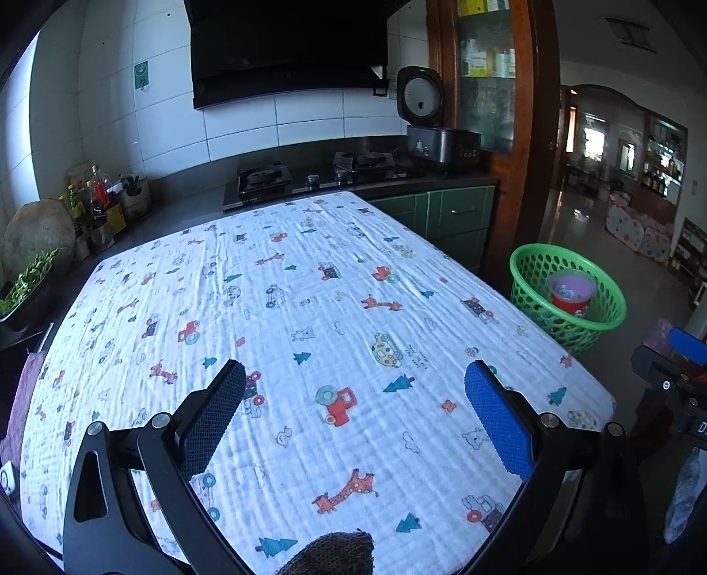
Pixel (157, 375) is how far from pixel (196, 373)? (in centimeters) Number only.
5.8
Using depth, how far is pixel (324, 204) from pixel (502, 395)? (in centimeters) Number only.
63.9
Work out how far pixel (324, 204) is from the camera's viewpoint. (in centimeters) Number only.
65.5
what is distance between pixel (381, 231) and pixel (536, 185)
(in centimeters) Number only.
96.5
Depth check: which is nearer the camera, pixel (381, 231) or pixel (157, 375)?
pixel (157, 375)
